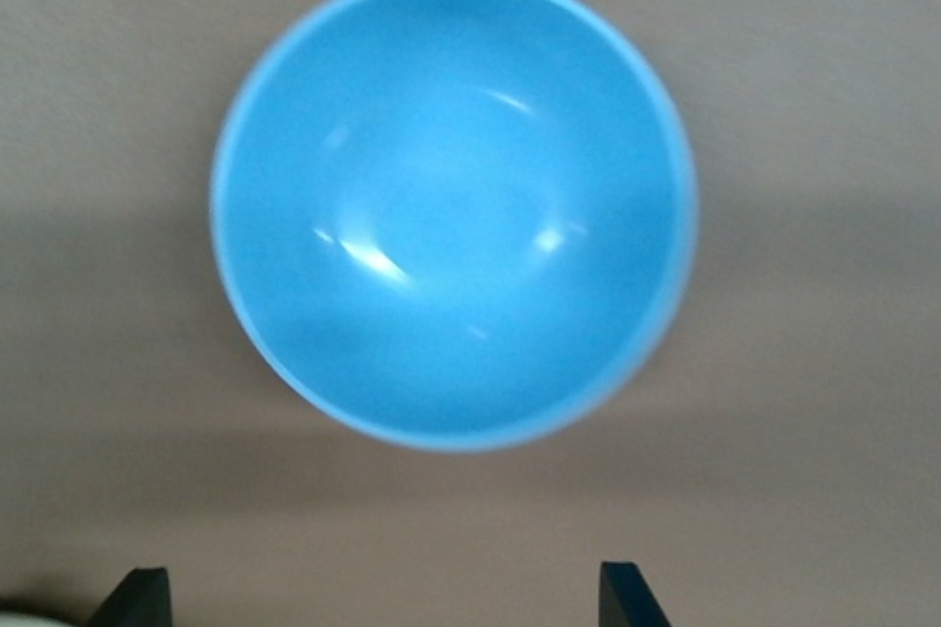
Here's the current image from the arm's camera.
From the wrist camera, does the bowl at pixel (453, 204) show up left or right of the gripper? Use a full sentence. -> In this image, the bowl at pixel (453, 204) sits on the gripper's right.
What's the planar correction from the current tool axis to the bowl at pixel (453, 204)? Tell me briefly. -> Move 17 millimeters right and 89 millimeters up.
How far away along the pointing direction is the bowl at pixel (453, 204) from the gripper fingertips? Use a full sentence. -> For the fingertips to be even with the bowl at pixel (453, 204), the arm must advance 97 millimeters.
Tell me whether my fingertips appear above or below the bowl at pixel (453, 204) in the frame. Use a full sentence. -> The fingertips appear below the bowl at pixel (453, 204) in the frame.
